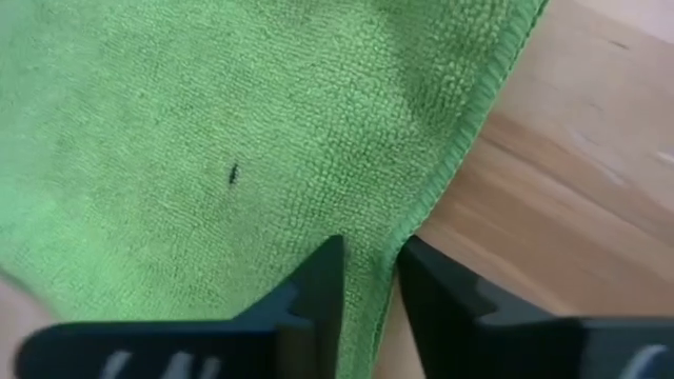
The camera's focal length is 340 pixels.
1. What's the length of the vector from the surface at [419, 176] to the surface at [26, 252] in centimetres?
15.6 centimeters
2. What's the length of the vector from the surface at [286, 88] to the surface at [209, 185] in centimetres?
4.1 centimeters
3. What's the length of the vector from the surface at [33, 197] to the surface at [209, 291] in centimetres?
8.9 centimeters
